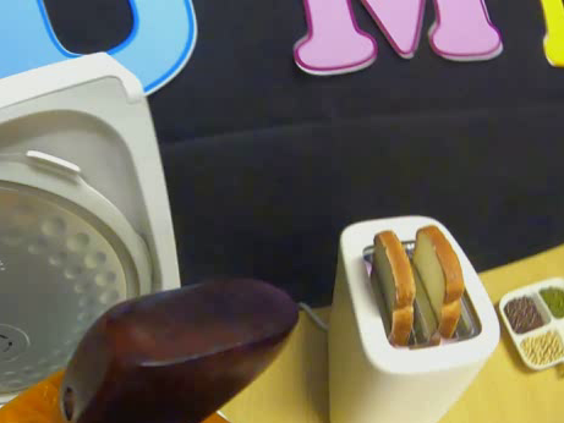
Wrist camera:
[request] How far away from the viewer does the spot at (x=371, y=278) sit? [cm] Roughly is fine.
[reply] Looks like 36 cm.
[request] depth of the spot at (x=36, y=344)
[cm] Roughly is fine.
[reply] Estimated at 18 cm.
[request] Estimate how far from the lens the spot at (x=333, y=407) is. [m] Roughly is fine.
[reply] 0.37 m.
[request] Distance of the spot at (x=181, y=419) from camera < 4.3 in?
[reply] yes
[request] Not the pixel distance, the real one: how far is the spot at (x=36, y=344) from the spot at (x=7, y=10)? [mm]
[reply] About 436 mm.
